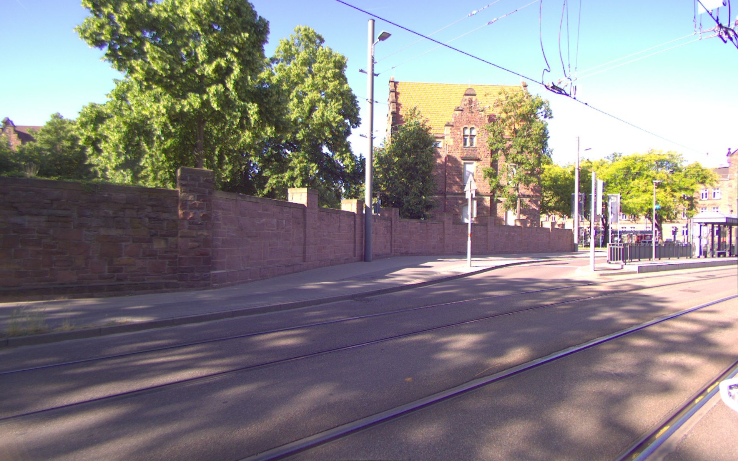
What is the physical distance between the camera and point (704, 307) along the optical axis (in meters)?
8.23

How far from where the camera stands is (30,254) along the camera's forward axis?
7380 millimetres

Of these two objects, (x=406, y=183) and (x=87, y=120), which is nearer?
(x=87, y=120)

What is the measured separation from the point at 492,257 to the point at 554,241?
17289mm

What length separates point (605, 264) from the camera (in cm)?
1751

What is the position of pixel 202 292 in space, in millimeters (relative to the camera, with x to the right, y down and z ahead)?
(-3744, 1270, 8385)

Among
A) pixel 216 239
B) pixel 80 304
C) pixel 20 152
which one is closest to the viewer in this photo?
pixel 80 304

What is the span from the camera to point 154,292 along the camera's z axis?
8.26m

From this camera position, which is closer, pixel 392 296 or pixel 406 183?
pixel 392 296

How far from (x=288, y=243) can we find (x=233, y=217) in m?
2.67

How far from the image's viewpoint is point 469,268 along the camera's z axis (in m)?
15.2

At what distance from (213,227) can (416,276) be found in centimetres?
623

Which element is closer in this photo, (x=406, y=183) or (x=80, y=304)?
(x=80, y=304)

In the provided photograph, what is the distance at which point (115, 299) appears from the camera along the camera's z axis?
7488mm

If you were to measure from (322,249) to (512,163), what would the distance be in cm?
3156

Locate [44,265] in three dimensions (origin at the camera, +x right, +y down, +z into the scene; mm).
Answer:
(-6493, 618, 7492)

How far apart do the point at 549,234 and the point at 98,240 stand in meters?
33.6

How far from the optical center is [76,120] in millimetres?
16349

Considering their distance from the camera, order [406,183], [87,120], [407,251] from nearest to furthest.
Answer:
1. [87,120]
2. [407,251]
3. [406,183]

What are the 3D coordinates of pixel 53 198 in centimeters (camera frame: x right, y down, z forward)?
(-637, -68, 757)

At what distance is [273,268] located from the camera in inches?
445

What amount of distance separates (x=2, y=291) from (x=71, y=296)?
3.36 ft

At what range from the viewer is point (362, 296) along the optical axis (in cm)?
911
